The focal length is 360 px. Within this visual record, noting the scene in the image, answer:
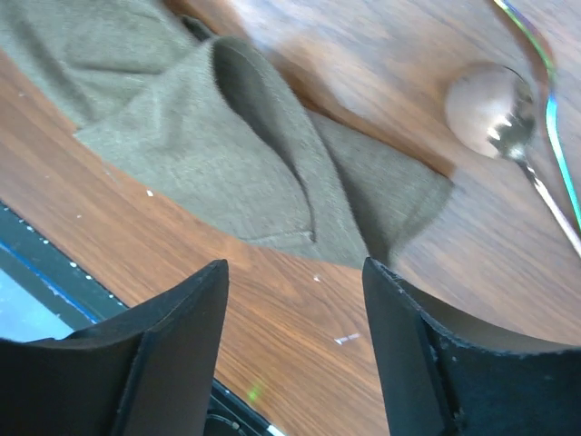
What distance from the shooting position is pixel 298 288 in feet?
0.977

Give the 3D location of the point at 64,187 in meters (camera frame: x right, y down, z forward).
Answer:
(-0.235, -0.036, 0.356)

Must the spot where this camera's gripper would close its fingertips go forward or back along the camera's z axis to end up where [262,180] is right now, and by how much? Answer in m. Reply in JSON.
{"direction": "forward", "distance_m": 0.078}

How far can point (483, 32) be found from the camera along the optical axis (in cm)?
17.9

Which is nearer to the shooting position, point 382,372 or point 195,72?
point 382,372

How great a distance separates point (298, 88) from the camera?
0.744 ft

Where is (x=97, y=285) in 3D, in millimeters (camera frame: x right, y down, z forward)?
(-230, 71, 407)

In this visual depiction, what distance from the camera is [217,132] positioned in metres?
0.212

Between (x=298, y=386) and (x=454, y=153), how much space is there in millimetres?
266

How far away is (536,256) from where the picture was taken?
217 mm

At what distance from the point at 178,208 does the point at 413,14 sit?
22.8 centimetres

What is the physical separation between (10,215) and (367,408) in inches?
17.61

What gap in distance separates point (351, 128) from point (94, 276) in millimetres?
342

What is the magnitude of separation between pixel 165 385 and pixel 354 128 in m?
0.186

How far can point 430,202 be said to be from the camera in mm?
215

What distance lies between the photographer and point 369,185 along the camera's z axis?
0.217m

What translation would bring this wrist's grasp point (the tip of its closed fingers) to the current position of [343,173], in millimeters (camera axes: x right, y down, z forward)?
(29, -49, 68)

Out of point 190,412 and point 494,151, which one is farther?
point 494,151

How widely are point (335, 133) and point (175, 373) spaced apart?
0.537ft

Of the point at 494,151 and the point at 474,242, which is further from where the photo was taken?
the point at 474,242

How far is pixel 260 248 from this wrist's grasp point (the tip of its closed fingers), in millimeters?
149

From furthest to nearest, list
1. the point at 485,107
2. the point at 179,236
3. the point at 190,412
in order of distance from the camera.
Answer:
the point at 179,236
the point at 485,107
the point at 190,412

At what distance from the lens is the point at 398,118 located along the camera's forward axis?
212 millimetres

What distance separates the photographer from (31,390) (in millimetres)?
45

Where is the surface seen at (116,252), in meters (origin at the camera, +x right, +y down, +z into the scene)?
(-0.188, 0.029, 0.369)

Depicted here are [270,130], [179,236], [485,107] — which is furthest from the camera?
[179,236]

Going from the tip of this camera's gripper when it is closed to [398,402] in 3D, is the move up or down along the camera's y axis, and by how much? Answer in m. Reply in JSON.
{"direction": "down", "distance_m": 0.032}
